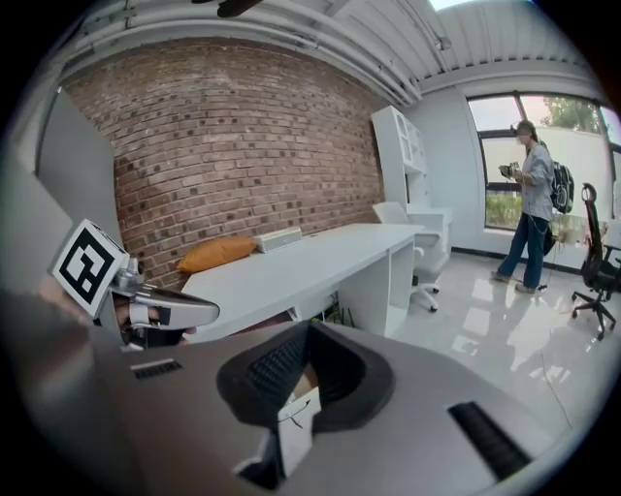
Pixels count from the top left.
Prompt: Give me the range from the camera to point x=320, y=300.
Response: 109.9 centimetres.

Prompt: does point x=408, y=128 sit closer to the lens than the desk at x=311, y=256 does
Response: No.

Prompt: Is point x=368, y=125 more remote from the camera than point x=287, y=233?
Response: Yes.

Prompt: Point x=345, y=296 — depth?
Response: 103.0 centimetres.

Prompt: I want to know how far point x=369, y=168 is from the camera.
Response: 135.7 centimetres.

Prompt: What's the z-distance of point x=268, y=187 from the camera?
Response: 84.1 centimetres.

Prompt: I'd like to know the distance between point x=268, y=187 and the desk at x=311, y=256.
Response: 56.1 centimetres.

Prompt: What is the Euclidean distance between point x=320, y=300 and point x=345, y=296?
Response: 20.2 centimetres.

